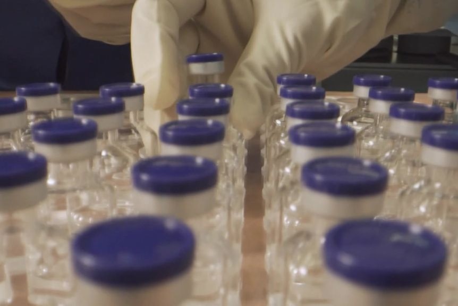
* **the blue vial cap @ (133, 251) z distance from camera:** 13 centimetres
